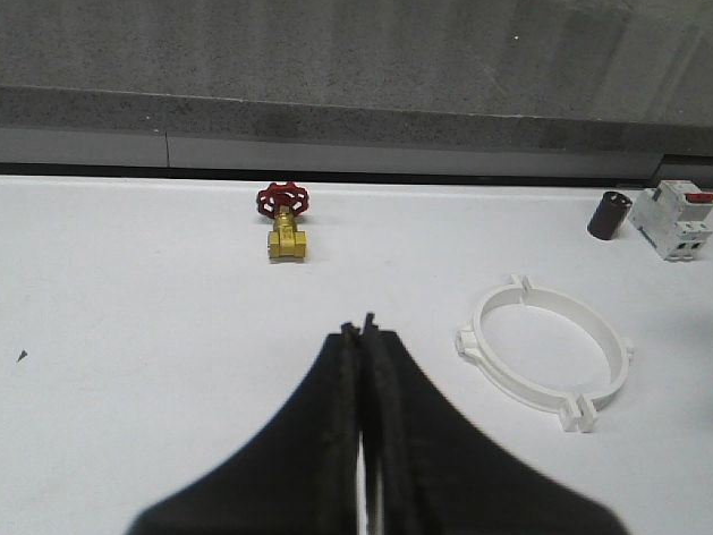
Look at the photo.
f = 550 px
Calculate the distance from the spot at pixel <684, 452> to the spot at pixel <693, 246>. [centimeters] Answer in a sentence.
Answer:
The straight-line distance between the spot at pixel <684, 452> and the spot at pixel <693, 246> is 25.5 centimeters.
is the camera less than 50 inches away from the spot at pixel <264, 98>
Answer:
yes
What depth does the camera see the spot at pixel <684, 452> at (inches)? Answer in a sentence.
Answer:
The distance from the camera to the spot at pixel <684, 452> is 16.7 inches.
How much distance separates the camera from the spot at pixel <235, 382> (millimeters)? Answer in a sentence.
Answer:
Seen from the camera, the spot at pixel <235, 382> lies at a depth of 416 millimeters.
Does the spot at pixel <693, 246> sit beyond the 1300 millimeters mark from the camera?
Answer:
no
